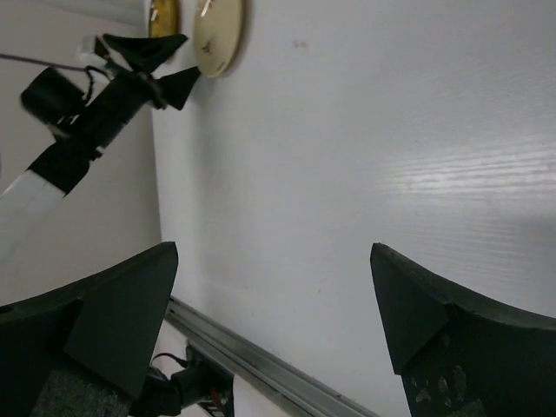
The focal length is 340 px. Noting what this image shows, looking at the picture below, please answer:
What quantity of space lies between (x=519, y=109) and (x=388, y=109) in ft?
0.329

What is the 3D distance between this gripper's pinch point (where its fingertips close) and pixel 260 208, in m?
0.317

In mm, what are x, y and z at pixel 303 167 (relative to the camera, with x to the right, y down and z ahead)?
(20, -44, 387)

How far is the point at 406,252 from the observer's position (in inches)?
11.37

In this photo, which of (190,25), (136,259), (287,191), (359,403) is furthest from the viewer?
(190,25)

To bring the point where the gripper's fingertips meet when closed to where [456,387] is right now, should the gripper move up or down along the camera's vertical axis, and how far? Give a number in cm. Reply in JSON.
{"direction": "down", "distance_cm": 2.1}

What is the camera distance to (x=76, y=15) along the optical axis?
0.778 metres

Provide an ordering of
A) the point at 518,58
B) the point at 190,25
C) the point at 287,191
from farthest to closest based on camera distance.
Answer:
1. the point at 190,25
2. the point at 287,191
3. the point at 518,58

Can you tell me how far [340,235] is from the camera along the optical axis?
34.8 cm

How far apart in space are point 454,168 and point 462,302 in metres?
0.195

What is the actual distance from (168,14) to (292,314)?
60.4cm

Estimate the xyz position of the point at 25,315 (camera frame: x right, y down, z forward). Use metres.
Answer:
(-0.053, 0.022, 0.069)

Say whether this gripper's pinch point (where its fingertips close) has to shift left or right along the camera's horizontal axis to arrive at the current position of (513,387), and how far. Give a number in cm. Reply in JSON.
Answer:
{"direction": "right", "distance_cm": 4.6}

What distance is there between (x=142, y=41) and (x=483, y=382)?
57.8 cm

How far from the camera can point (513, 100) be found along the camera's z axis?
217mm

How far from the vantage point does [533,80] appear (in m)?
0.208

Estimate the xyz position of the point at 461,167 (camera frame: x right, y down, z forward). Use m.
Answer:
(0.128, -0.028, 0.247)

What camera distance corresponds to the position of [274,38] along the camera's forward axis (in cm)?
41.4

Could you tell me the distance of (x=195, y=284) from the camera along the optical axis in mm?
680

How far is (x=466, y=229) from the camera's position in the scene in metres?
0.247

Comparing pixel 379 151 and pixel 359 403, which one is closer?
pixel 379 151

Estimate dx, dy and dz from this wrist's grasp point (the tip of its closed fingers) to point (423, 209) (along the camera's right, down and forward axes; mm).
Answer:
(116, -16, 124)

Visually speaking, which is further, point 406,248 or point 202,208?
point 202,208

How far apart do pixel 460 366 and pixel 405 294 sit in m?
0.034

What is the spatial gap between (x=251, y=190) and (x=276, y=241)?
0.086 metres

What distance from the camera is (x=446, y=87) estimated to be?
9.90 inches

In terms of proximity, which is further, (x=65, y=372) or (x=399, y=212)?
(x=399, y=212)
